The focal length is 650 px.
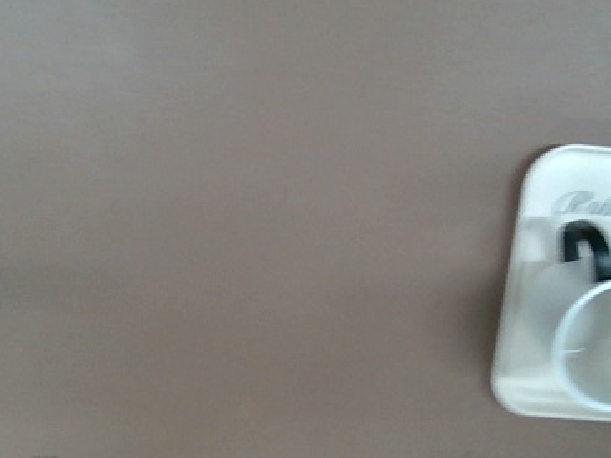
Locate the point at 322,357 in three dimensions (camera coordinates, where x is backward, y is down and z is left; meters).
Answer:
(-0.525, 0.105, -0.014)

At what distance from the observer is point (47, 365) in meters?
0.53

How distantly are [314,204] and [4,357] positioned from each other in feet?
0.94

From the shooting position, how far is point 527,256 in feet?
1.65

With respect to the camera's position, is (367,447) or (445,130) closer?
(445,130)

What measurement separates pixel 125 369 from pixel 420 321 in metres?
0.25

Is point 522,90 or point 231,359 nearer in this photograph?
point 522,90

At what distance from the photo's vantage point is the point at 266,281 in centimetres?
51.2

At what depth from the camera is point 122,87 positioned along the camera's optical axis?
0.48m

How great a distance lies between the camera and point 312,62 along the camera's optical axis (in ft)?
1.58

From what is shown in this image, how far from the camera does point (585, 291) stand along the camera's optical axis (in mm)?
426

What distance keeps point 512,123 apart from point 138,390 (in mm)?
367

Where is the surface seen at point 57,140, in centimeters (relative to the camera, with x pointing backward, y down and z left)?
(-49.1, -6.8, 19.1)

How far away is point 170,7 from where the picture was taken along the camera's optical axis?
0.47 meters

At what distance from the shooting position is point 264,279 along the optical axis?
1.680 feet

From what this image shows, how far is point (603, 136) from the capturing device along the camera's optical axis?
49.2 cm

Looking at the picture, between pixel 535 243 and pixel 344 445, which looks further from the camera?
pixel 344 445

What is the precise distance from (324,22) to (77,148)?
210 mm

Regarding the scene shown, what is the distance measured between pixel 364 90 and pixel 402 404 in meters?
0.26

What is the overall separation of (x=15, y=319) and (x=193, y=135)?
212 mm

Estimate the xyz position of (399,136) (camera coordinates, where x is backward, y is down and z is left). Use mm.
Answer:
(-492, -69, -71)
